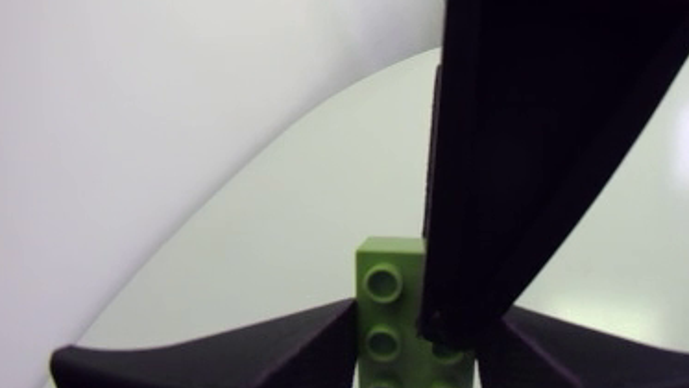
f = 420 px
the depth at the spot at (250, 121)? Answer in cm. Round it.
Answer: 77cm.
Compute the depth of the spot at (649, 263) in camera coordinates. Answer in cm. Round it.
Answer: 29cm.
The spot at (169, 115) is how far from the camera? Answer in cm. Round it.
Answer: 65cm.
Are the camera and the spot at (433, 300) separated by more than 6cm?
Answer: Yes.
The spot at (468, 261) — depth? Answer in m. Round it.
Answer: 0.07m.
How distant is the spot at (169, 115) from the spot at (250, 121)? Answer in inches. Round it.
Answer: 7in.
